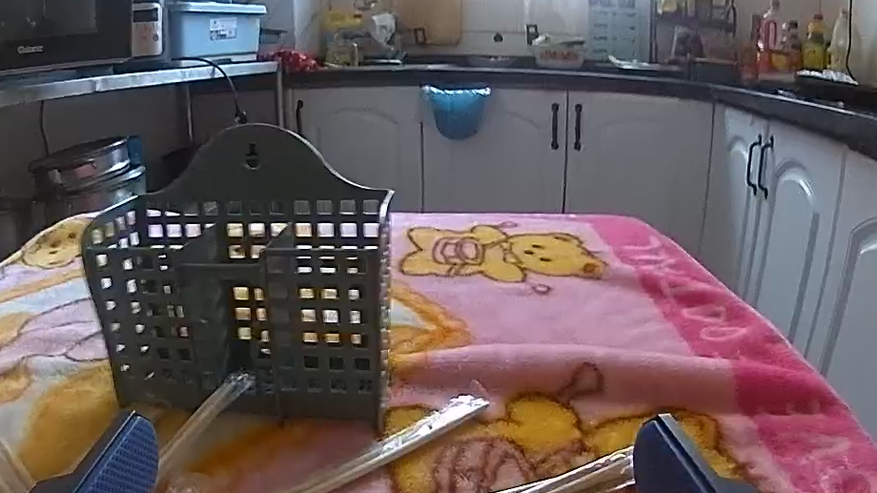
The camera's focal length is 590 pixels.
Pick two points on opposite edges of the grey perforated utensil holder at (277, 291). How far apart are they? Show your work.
Physical size ≈ 15.3 cm
Edges: (228, 375), (253, 125)
Size in pixels = √((253 - 228)² + (375 - 125)²) = 251 px
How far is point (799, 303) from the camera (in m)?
0.793
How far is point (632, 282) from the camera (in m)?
0.515
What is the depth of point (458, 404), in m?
0.339
